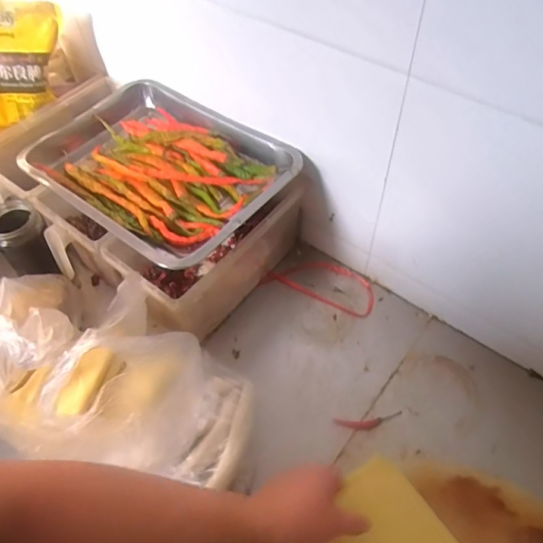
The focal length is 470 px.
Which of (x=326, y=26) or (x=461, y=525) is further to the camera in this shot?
(x=326, y=26)

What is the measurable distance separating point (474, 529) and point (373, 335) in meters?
0.269

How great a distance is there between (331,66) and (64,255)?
85.3cm

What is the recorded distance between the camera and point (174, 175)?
66.2cm

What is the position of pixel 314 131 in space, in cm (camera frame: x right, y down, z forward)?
(12.4, -40.2, 135.5)

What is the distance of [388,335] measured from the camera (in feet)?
2.292

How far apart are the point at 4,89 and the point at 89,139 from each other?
6.95 inches

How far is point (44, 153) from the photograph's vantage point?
714 mm

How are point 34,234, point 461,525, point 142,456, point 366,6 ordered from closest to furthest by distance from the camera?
point 142,456, point 461,525, point 34,234, point 366,6

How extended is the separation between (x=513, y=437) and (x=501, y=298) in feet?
0.597

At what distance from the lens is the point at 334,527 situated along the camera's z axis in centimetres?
46.8

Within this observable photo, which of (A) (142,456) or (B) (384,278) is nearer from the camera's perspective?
(A) (142,456)

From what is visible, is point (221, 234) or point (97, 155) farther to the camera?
point (97, 155)

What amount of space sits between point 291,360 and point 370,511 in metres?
0.223

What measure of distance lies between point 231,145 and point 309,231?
182 mm

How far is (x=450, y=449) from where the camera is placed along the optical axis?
58.8 cm

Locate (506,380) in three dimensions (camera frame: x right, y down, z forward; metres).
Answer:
(0.325, 0.151, 0.652)

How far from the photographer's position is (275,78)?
123.6 centimetres

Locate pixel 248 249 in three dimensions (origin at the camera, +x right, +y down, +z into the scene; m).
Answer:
(-0.031, -0.030, 0.641)

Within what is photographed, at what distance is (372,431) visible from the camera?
62.1 centimetres

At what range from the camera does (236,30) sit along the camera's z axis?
1.087 metres

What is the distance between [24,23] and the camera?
0.729 m

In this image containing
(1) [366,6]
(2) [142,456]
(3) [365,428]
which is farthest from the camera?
(1) [366,6]
